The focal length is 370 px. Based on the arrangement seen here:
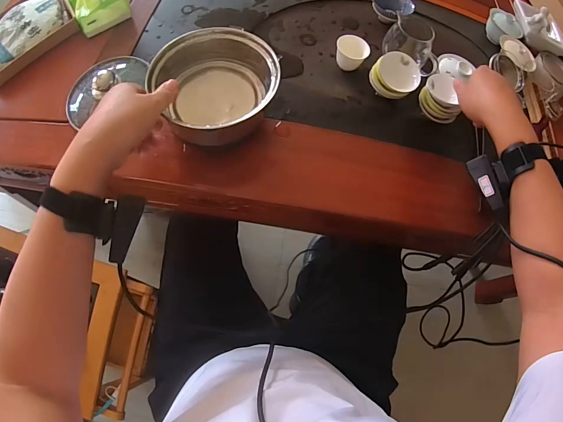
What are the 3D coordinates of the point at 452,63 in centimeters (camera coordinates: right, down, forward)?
(29.5, -26.1, 54.8)

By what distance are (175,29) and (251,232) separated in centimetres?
75.0

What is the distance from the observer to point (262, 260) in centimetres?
118.4

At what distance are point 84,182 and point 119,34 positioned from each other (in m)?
0.406

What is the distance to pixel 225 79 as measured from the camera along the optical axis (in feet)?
1.567

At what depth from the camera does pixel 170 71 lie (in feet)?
1.492

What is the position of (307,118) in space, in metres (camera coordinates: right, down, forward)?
(0.039, -0.137, 0.526)

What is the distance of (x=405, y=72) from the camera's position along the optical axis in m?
0.516

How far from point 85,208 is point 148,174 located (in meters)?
0.238

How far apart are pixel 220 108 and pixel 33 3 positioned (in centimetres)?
51.8

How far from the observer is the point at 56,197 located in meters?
0.283

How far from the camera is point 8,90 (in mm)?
517

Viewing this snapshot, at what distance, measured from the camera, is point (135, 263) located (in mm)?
1033

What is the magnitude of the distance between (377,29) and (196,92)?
1.287 ft

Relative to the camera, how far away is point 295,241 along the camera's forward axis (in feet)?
4.142

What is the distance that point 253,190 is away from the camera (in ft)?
1.746

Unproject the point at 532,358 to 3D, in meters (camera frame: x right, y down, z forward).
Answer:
(0.245, 0.140, 0.271)
